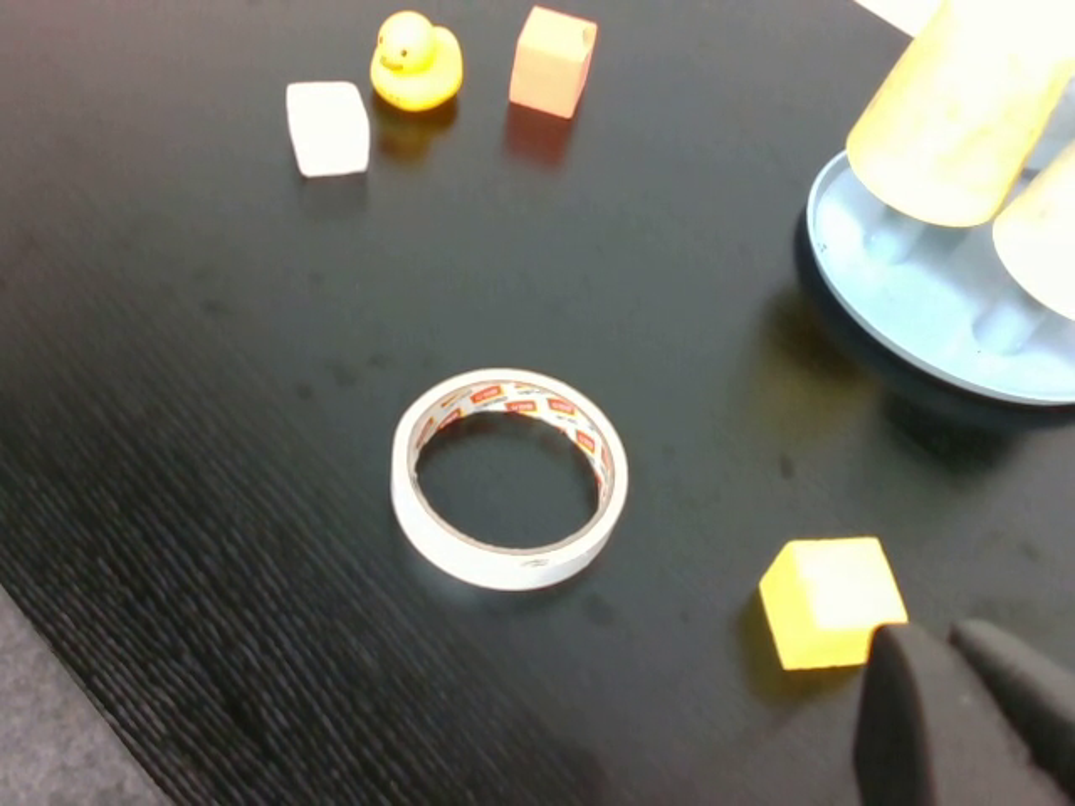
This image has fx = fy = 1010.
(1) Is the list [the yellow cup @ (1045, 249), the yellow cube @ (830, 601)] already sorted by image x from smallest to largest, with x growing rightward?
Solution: no
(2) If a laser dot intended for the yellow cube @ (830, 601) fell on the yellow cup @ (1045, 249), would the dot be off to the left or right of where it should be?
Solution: right
